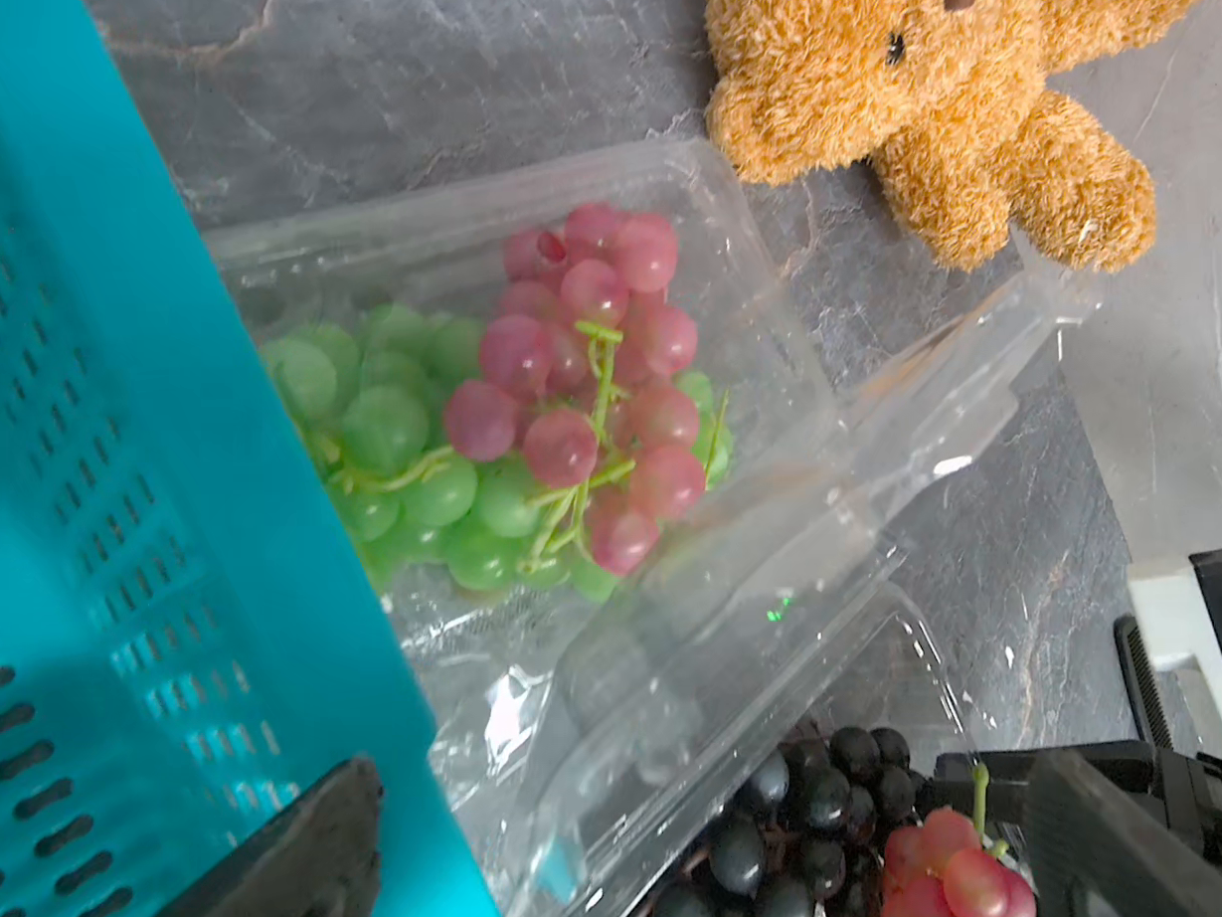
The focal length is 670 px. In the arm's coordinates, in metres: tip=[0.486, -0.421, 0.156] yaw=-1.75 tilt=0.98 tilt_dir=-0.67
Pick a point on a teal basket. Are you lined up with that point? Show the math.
Teal basket: pixel (77, 646)
Spot straight below the gripper: (447, 746)
Gap right in the image ≈ -0.087 m
Gap up in the image ≈ 0.023 m
Image right, in the arm's axes = (cos(yaw), sin(yaw)) = (cos(-1.75), sin(-1.75)) = (-0.178, -0.984)
Image up, in the arm's axes = (-sin(yaw), cos(yaw)) = (0.984, -0.178)
Move = gap right * image right + gap up * image up = -0.087 * (-0.178, -0.984) + 0.023 * (0.984, -0.178) = (0.038, 0.082) m
New position = tip + move = (0.486, -0.421) + (0.038, 0.082) = (0.524, -0.339) m
Distance to move = sqrt(0.038^2 + 0.082^2) = 0.090 m
Lined up (within 0.02 m)? 0.090 >= 0.02, so no
